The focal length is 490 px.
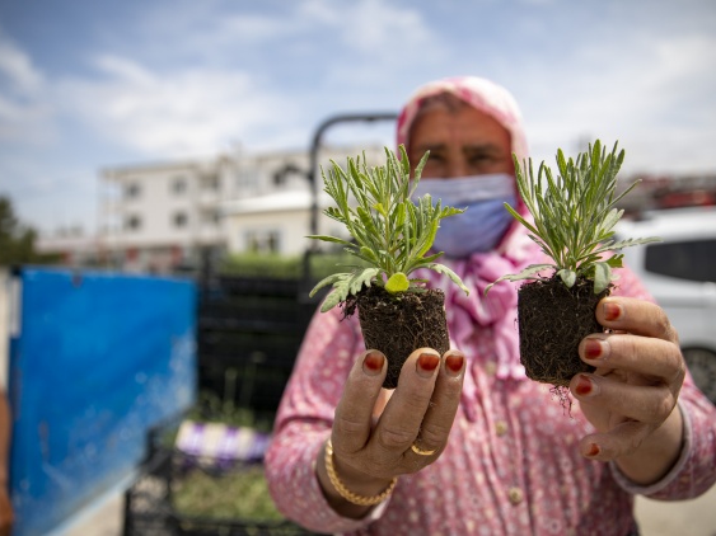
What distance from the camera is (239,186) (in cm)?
4276

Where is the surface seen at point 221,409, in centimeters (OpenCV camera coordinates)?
(-136, 142, 494)

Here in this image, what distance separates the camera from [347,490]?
3.74 ft

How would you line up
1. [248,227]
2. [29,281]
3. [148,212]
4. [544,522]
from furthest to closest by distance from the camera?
1. [148,212]
2. [248,227]
3. [29,281]
4. [544,522]

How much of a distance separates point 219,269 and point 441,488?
5.27m

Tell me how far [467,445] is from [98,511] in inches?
147

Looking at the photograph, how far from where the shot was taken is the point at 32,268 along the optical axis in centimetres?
300

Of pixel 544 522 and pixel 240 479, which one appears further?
pixel 240 479

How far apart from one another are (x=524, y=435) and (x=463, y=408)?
0.18m

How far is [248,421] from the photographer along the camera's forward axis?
180 inches

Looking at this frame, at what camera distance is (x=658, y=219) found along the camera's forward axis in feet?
20.2

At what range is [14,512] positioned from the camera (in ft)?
9.60

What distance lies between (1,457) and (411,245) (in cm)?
222

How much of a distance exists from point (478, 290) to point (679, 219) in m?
6.11

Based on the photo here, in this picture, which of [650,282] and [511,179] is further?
[650,282]

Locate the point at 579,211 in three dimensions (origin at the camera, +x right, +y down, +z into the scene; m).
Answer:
(0.44, -0.11, 0.96)

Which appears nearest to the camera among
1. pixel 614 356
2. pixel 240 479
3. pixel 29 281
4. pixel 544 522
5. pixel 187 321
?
pixel 614 356

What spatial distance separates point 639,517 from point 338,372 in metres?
3.72

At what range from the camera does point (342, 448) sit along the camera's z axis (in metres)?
0.97

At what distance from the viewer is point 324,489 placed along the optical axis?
121 centimetres

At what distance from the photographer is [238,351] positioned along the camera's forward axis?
507 centimetres

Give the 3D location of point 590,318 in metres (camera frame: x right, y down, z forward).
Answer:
(0.45, 0.10, 0.94)

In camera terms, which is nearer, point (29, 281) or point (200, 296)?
point (29, 281)
